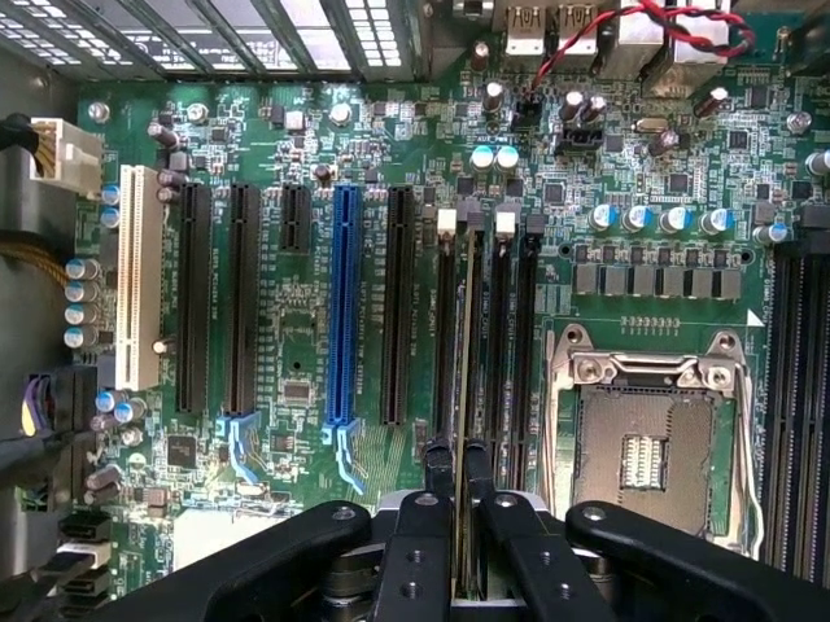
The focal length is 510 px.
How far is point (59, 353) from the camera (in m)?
0.206
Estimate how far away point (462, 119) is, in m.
0.196
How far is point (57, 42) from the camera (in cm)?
17.6
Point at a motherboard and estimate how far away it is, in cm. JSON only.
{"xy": [376, 271], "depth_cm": 20.0}
